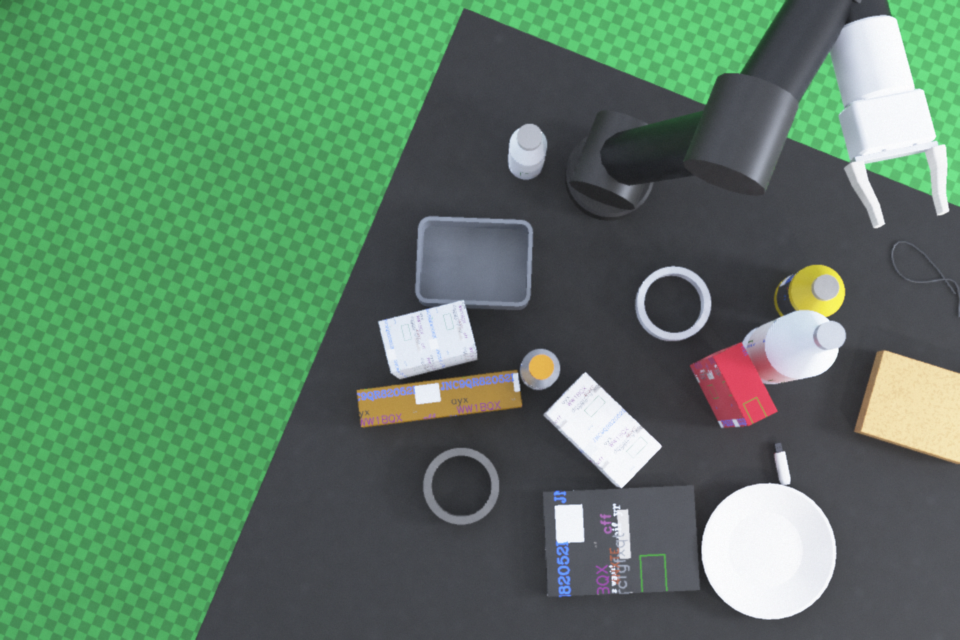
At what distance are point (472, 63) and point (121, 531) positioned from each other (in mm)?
1202

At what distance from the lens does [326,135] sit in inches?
98.47

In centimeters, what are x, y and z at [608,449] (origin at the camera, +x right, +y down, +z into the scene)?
(15.6, 15.7, 161.0)

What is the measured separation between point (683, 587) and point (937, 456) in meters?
0.359

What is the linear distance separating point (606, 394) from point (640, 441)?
7.0 cm

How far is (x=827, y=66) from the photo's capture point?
250.9 cm

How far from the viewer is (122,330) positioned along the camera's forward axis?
246.9 centimetres

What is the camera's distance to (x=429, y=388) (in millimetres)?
1648

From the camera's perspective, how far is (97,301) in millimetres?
2474

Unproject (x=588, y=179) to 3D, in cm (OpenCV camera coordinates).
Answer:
(12.8, -16.6, 156.6)

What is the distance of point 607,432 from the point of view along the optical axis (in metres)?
1.612

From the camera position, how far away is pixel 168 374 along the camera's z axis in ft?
8.073

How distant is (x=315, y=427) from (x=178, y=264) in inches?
35.61

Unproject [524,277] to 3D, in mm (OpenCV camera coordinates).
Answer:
(57, -54, 1697)

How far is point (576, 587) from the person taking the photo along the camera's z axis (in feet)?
5.396

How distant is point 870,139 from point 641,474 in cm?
54.1

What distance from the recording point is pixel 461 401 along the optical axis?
164.6 cm

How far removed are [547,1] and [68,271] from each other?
3.404 feet
